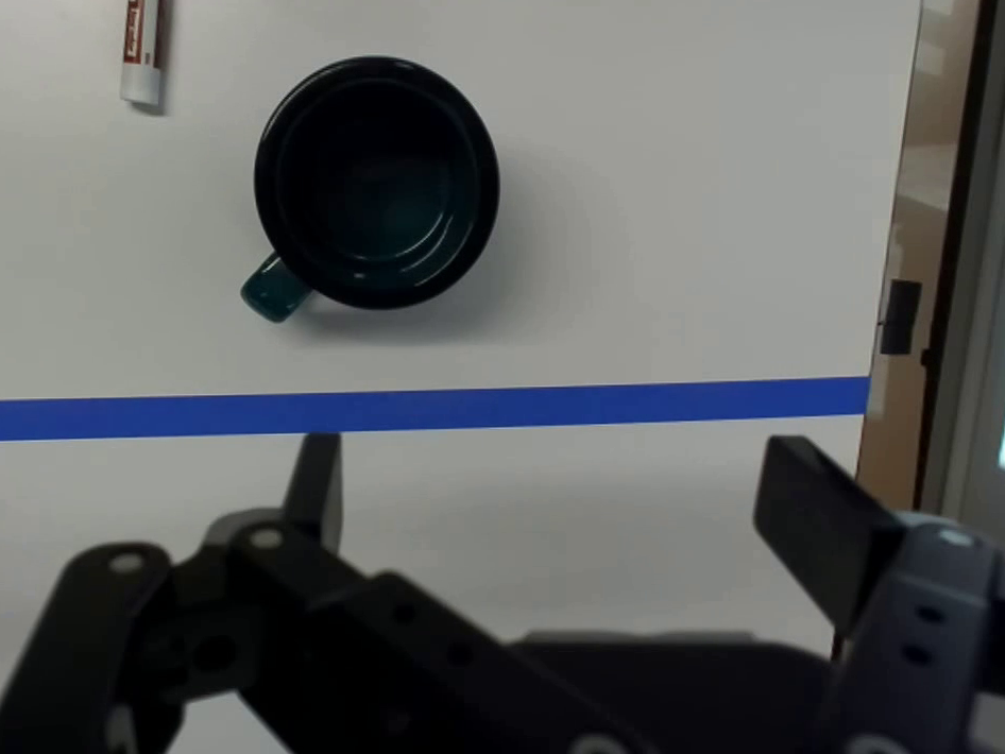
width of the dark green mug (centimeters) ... 10.3
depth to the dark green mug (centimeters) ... 40.0
